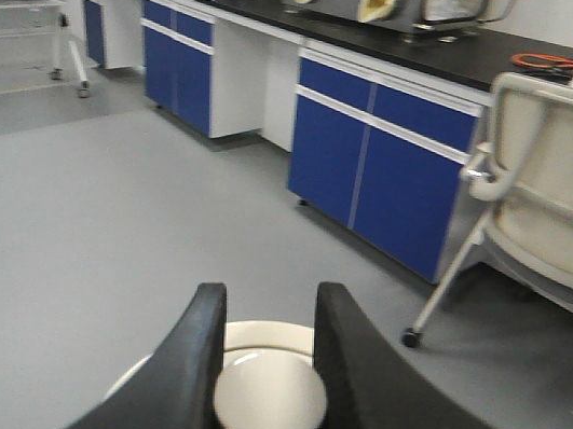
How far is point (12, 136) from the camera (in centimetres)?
276.4

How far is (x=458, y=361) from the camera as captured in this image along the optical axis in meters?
1.584

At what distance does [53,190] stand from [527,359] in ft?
6.288

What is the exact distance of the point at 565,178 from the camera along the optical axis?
1.133m

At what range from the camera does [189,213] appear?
2.175m

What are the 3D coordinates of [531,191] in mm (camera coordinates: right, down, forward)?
(543, -53, 1203)

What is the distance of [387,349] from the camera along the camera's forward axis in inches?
3.69

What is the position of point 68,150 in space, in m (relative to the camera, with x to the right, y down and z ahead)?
(-1.098, -0.325, 2.647)

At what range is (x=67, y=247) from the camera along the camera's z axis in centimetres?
190.9

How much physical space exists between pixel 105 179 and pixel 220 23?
0.895 m

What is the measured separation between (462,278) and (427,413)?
78.31 inches

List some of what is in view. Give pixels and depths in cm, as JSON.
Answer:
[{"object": "knob", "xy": [269, 404], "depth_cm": 10.9}]

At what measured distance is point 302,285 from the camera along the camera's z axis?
1807 millimetres

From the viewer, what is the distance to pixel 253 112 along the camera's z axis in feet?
9.083

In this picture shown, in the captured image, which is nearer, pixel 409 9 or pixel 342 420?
pixel 342 420

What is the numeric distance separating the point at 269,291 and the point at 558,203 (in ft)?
3.010

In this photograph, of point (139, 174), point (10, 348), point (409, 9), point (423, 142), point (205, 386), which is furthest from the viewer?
point (139, 174)

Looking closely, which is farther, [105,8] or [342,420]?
[105,8]
